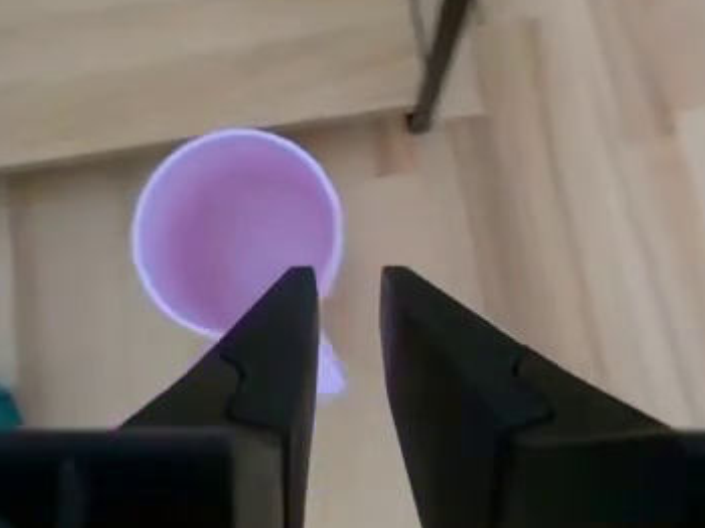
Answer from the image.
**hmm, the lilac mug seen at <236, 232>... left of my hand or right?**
Left

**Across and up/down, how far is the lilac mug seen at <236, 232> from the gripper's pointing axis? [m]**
Left: 0.042 metres, then down: 0.096 metres

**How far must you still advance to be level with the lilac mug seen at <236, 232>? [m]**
0.226 metres

